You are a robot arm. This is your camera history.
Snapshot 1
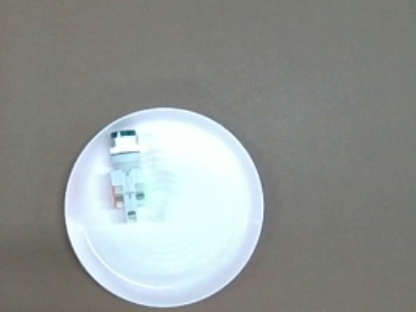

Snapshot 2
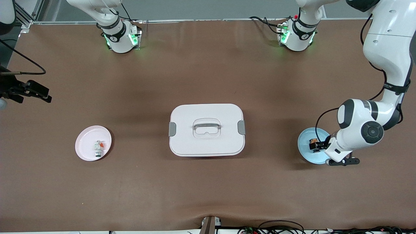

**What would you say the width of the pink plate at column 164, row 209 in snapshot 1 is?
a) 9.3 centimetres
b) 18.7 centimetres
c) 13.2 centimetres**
b

